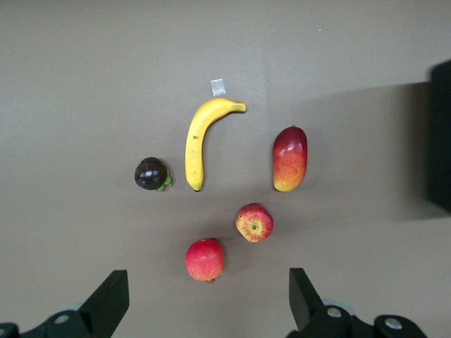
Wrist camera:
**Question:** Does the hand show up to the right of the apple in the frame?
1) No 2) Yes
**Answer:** 1

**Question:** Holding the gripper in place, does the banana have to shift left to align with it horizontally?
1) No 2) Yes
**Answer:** 1

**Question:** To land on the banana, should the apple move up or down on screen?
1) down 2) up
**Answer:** 2

